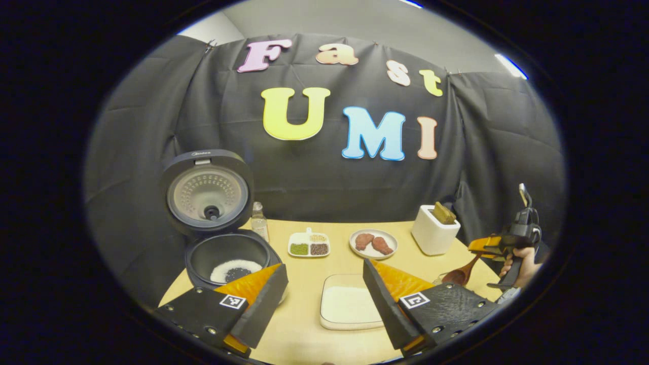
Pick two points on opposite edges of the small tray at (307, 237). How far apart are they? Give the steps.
Physical size: about 16.5 cm
Opposite edges: (288, 242), (329, 242)
Apparent size = 329 - 288 = 41 px
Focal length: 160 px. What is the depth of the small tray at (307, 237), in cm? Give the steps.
Depth = focal length * physical size / apparent size = 160 * 16.5 / 41 = 64.4 cm
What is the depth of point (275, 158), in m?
0.774
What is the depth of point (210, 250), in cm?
33.0
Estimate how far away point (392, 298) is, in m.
0.069
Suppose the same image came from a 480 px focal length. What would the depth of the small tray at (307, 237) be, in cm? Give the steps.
Depth = focal length * physical size / apparent size = 480 * 16.5 / 41 = 193.2 cm
